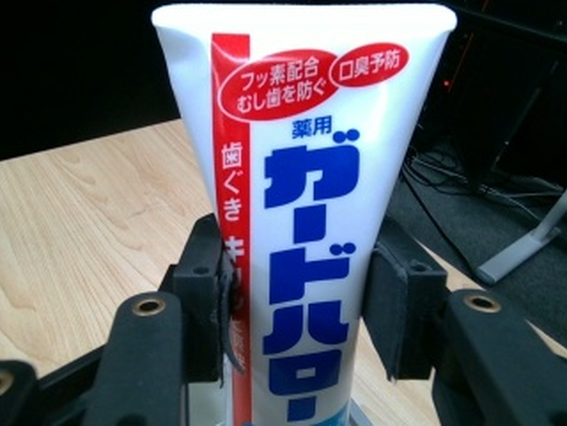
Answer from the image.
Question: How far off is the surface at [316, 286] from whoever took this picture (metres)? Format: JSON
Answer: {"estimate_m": 0.084}

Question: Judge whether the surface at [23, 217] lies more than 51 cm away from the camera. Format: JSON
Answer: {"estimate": false}

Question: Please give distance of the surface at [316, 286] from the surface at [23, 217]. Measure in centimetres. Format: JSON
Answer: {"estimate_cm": 37.4}

